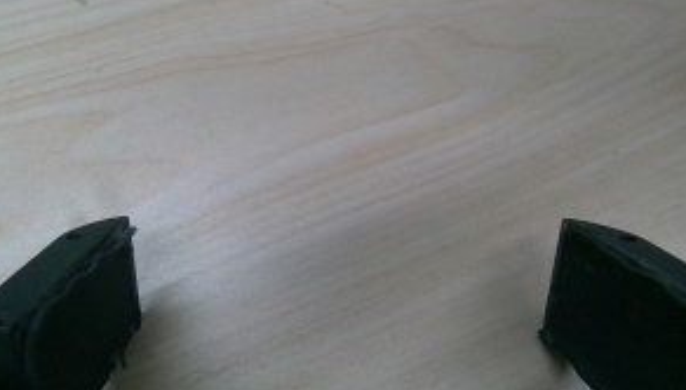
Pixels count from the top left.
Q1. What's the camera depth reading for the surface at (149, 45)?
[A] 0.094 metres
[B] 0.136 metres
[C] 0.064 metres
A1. [B] 0.136 metres

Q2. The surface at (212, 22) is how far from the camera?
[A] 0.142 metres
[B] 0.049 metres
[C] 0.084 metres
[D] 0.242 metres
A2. [A] 0.142 metres

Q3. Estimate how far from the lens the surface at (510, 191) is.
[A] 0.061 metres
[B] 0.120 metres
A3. [B] 0.120 metres

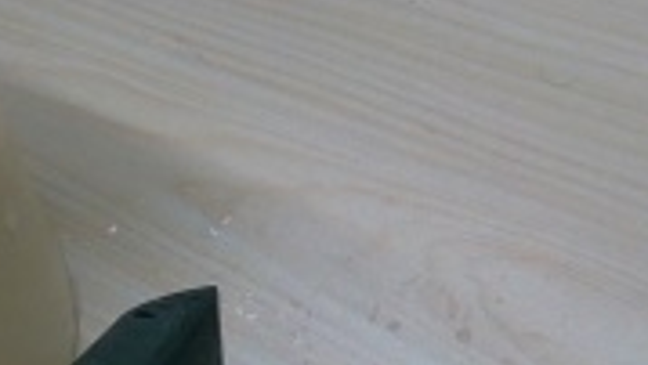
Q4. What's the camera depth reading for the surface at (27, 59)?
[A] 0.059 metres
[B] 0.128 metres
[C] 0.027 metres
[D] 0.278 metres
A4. [D] 0.278 metres

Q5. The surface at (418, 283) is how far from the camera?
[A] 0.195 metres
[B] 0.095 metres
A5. [A] 0.195 metres

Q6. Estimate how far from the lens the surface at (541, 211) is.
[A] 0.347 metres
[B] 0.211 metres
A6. [B] 0.211 metres

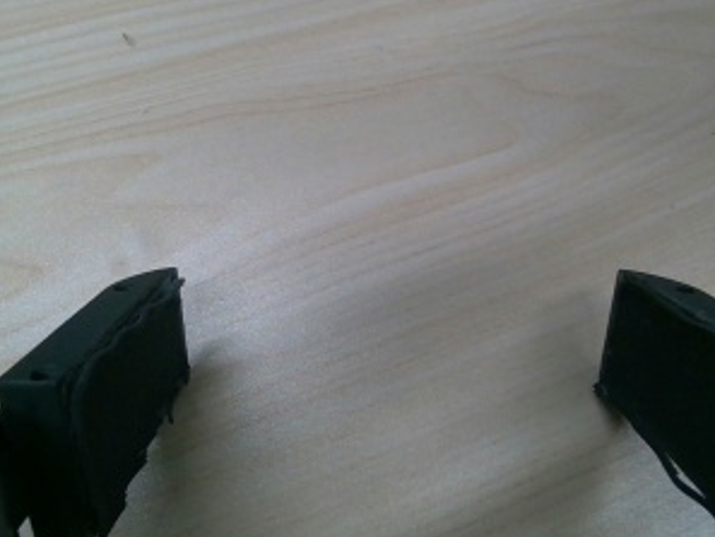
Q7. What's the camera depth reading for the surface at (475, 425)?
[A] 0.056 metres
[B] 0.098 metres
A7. [B] 0.098 metres

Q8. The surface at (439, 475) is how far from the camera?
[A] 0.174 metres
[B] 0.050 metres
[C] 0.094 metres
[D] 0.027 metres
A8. [C] 0.094 metres

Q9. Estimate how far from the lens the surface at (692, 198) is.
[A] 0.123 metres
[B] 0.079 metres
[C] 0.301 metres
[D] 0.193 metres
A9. [A] 0.123 metres

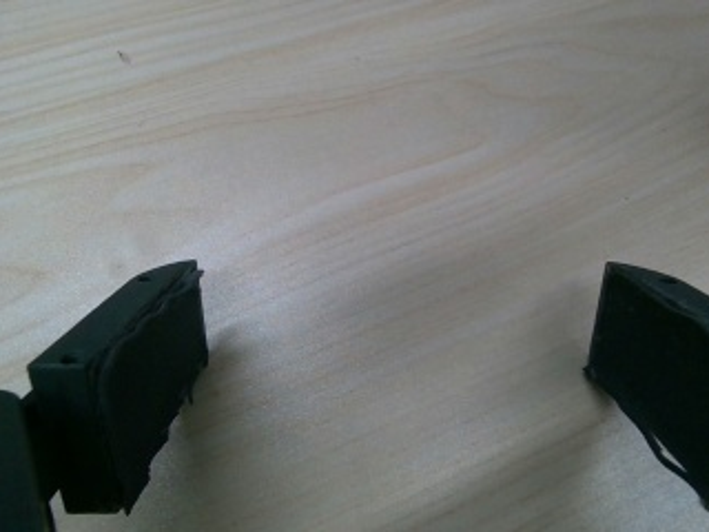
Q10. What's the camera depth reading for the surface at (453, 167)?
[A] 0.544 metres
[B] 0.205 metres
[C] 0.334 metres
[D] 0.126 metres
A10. [D] 0.126 metres

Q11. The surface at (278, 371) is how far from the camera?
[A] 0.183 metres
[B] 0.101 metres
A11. [B] 0.101 metres

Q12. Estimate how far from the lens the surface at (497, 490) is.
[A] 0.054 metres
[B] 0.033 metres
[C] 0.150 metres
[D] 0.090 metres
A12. [D] 0.090 metres

